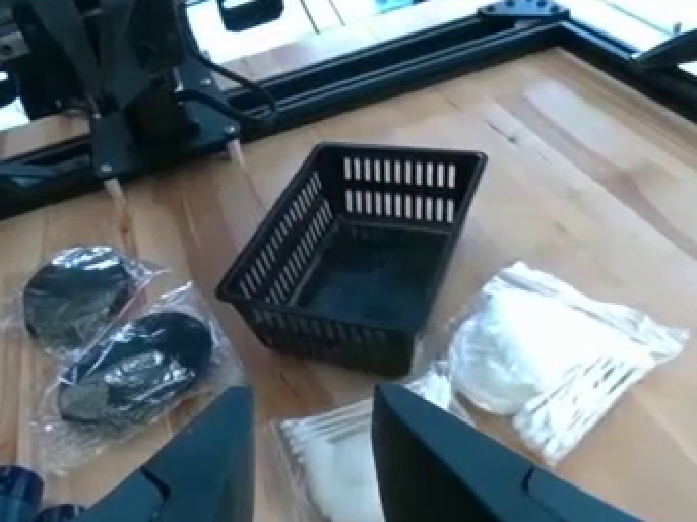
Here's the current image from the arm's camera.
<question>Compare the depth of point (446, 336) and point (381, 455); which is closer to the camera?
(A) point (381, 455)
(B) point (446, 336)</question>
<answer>(A)</answer>
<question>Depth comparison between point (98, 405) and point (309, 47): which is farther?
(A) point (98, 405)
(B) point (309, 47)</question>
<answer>(B)</answer>
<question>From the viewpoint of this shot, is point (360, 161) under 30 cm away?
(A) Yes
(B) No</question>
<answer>(B)</answer>
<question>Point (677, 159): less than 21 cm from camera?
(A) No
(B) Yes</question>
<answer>(A)</answer>
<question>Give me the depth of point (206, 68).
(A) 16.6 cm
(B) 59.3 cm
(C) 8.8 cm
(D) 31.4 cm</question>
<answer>(B)</answer>
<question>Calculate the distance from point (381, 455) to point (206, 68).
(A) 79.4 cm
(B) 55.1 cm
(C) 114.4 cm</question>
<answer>(B)</answer>
